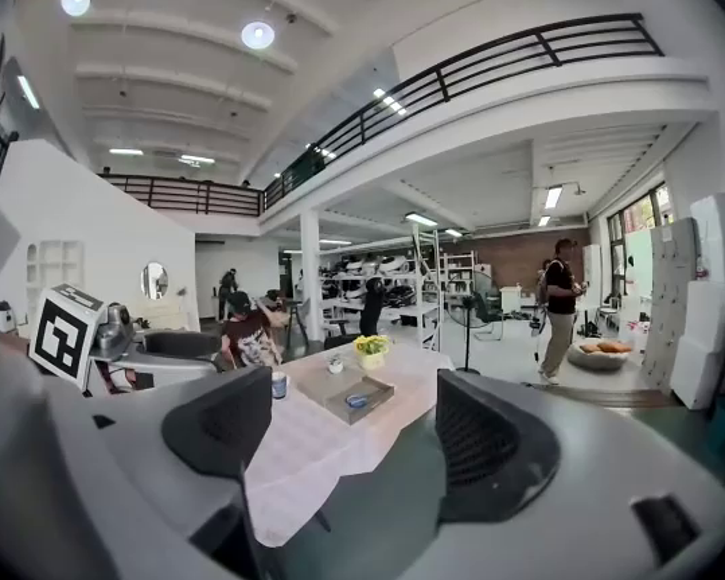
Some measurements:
At which pixel can you see any box, and how far away, in metres?
(361, 400), 0.72m
